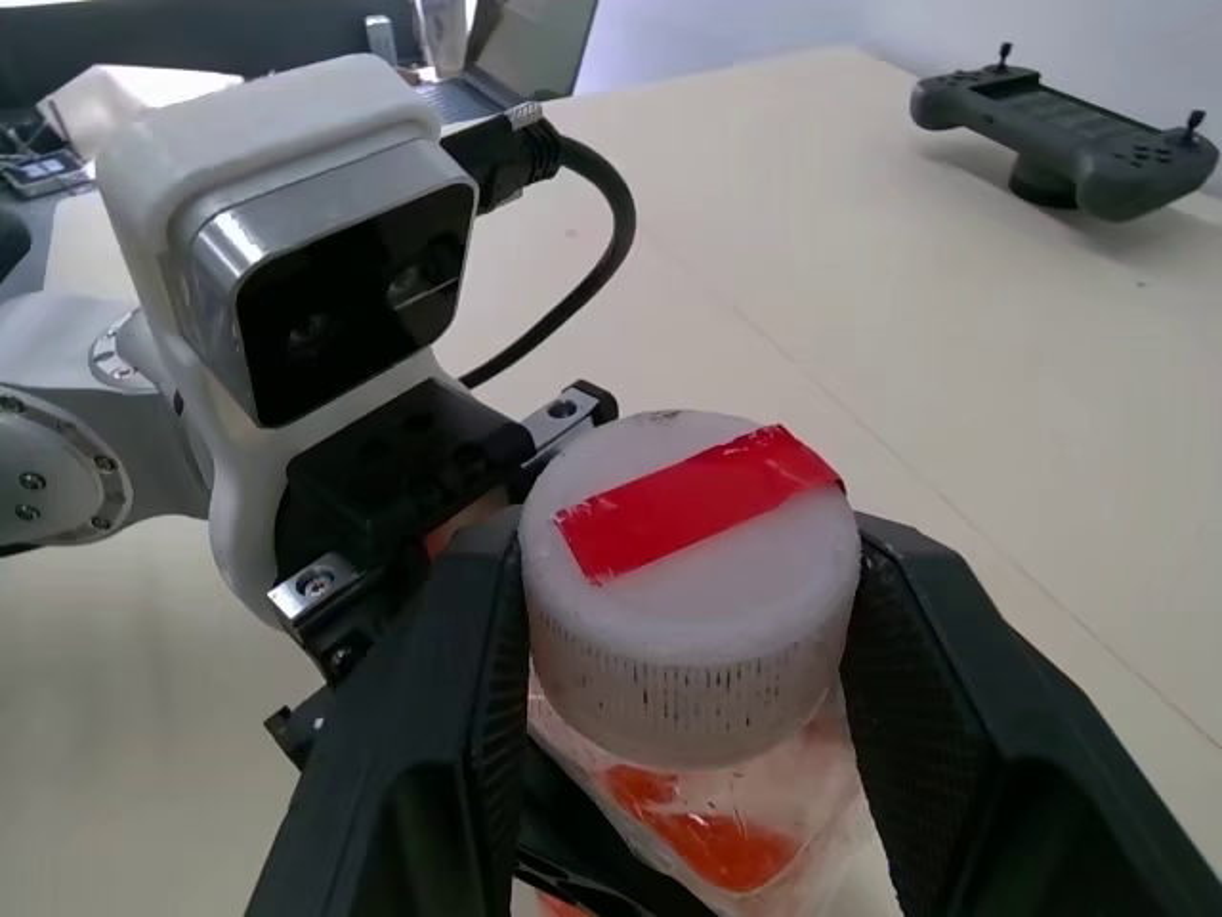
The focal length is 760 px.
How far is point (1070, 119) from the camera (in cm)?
52.5
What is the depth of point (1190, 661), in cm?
27.6
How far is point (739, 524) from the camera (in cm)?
8.3
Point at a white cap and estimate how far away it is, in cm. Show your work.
Position in the image: (694, 660)
Edge pixels: (530, 604), (859, 574)
Apparent size = sqrt((859 - 530)**2 + (604 - 574)**2) = 330 px
Physical size ~ 3.5 cm
Depth = focal length * physical size / apparent size = 760 * 3.5 / 330 = 8.1 cm
